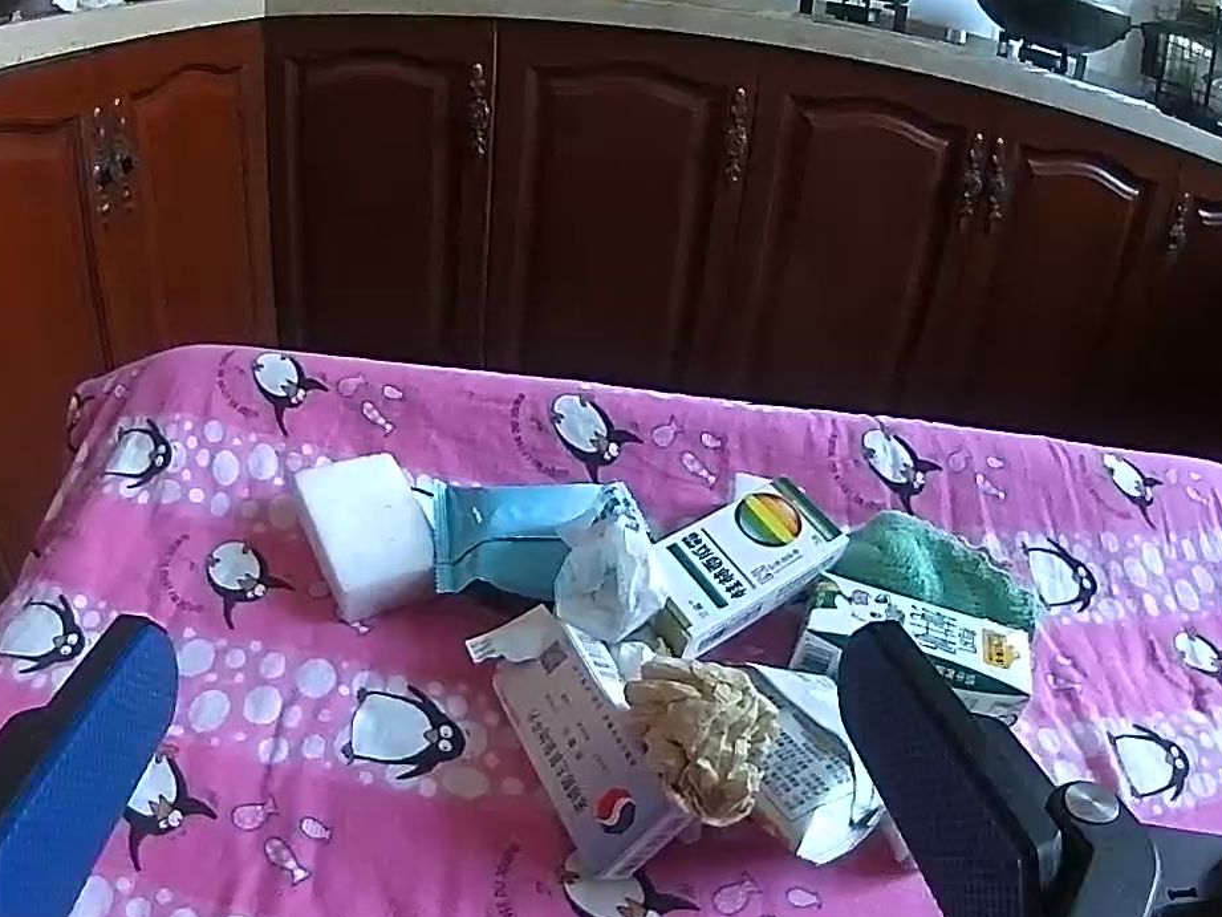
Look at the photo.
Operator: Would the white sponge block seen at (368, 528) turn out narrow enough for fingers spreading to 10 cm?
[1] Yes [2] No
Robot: 1
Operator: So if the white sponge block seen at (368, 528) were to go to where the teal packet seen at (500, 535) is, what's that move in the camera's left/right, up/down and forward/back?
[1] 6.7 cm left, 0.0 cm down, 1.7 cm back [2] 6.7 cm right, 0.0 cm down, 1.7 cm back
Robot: 2
